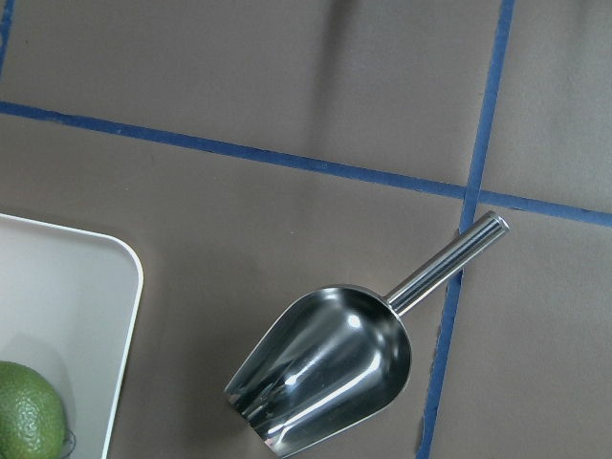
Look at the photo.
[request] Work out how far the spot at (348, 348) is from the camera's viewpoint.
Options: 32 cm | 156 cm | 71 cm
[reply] 32 cm
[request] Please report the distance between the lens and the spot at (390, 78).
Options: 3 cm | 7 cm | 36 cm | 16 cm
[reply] 36 cm
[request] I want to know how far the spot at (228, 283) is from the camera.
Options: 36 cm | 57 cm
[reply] 36 cm
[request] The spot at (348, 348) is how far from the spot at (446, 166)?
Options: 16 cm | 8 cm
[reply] 16 cm
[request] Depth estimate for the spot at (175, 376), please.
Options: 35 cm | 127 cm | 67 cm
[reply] 35 cm
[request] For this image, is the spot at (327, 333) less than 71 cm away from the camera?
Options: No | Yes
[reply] Yes
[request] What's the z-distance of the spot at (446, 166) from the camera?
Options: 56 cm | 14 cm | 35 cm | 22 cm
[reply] 35 cm
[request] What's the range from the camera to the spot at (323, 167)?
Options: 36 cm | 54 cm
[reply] 36 cm
